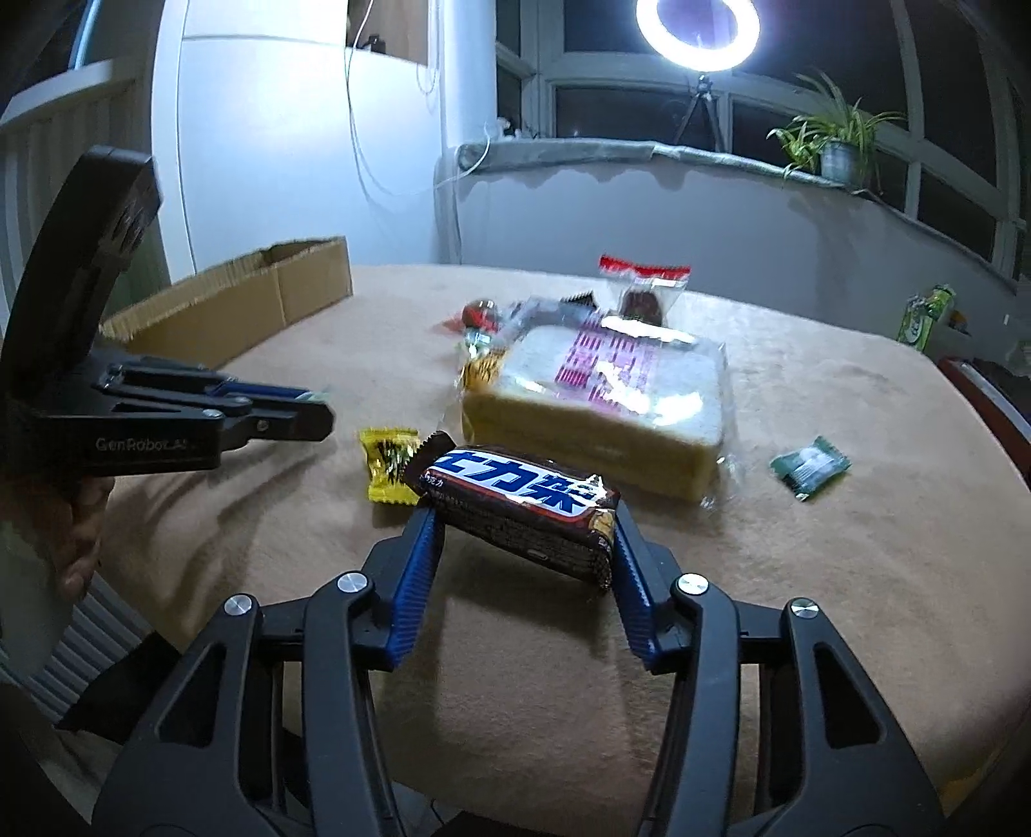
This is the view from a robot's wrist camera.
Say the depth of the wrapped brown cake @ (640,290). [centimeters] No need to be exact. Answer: Estimated at 22 centimeters.
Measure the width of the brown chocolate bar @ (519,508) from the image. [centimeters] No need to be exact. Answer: Roughly 3 centimeters.
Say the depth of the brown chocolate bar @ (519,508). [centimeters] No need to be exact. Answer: About 10 centimeters.
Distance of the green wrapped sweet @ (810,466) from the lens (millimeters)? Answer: The green wrapped sweet @ (810,466) sits about 147 millimeters away.
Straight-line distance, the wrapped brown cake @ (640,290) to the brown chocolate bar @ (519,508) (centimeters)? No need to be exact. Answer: About 17 centimeters apart.
